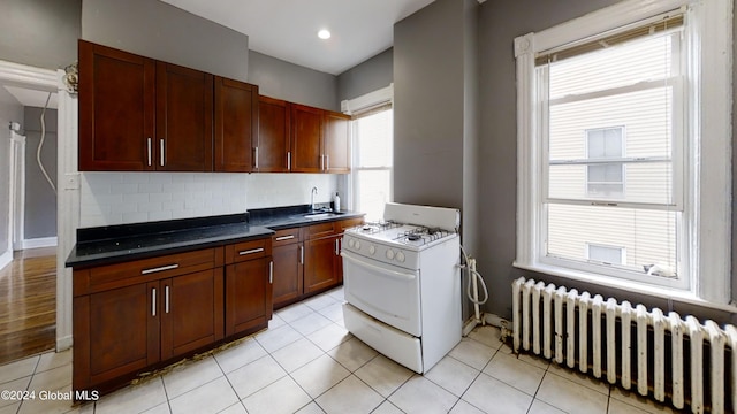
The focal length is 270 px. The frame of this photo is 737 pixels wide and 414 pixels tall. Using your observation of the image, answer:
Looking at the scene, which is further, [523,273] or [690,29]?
[523,273]

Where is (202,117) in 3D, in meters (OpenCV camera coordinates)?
(-1.42, -0.76, 2.32)

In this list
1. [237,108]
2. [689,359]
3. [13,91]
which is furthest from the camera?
[13,91]

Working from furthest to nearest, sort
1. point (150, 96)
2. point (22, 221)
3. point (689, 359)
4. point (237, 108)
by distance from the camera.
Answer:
point (22, 221), point (237, 108), point (150, 96), point (689, 359)

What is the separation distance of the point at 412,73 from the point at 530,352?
2.65 meters

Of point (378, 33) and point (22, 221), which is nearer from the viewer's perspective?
point (378, 33)

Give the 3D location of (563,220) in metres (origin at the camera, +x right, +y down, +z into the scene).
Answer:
(1.58, 0.11, 2.20)

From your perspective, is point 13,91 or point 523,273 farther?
point 13,91

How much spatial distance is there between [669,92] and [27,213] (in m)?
9.33

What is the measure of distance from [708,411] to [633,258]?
876 mm

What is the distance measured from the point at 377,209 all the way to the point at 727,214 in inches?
112

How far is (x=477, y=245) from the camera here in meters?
2.54

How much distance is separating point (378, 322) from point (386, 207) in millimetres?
1116

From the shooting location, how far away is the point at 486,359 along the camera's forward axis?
2.08 metres

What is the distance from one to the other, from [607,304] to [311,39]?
3560mm

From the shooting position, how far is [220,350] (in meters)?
2.21

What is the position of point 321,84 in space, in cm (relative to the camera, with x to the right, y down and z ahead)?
(-67, -176, 390)

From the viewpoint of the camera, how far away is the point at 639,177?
72.2 inches

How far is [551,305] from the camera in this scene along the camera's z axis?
2.00m

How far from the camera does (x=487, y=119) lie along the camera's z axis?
8.07 ft

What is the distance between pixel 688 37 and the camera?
1622 millimetres

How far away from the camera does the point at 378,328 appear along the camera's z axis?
208 centimetres

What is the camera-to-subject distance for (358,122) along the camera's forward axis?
387 cm
